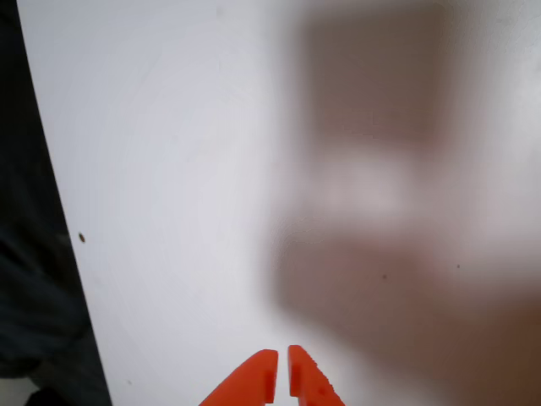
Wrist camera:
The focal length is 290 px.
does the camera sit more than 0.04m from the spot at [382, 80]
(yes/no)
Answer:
yes
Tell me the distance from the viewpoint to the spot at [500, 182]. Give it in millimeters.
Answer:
Looks like 71mm.
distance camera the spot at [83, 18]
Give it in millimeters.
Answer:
The camera is 142mm from the spot at [83, 18].
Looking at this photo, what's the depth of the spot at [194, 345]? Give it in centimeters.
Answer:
18.2cm, roughly.
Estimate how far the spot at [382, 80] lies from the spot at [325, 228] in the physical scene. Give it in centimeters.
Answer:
I'd say 4.9cm.
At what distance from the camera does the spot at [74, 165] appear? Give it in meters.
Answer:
Roughly 0.190m from the viewpoint.
